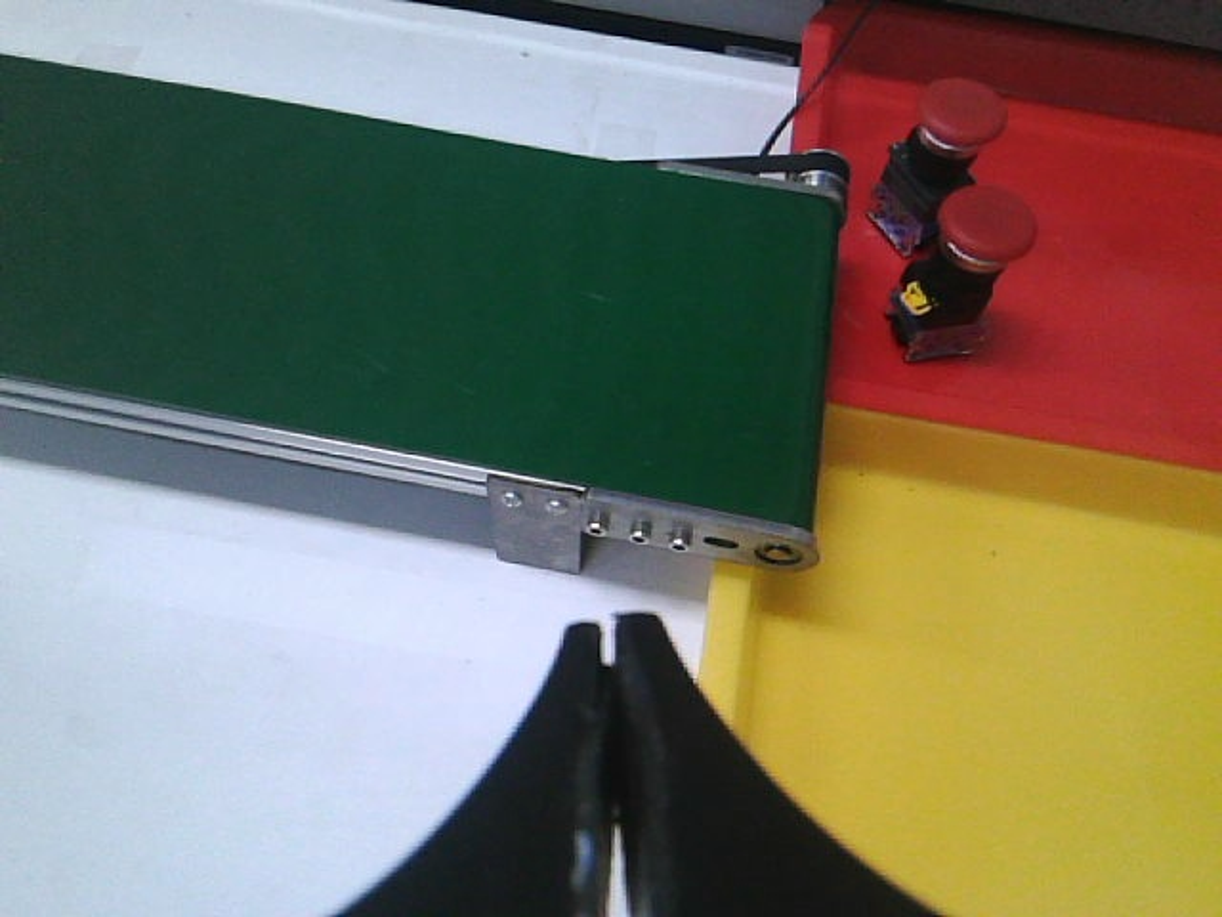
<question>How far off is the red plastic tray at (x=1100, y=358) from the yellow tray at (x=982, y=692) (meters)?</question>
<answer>0.177 m</answer>
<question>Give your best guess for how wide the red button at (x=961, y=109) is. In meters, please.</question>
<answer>0.035 m</answer>
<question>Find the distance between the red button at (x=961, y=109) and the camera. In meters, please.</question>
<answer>0.404 m</answer>
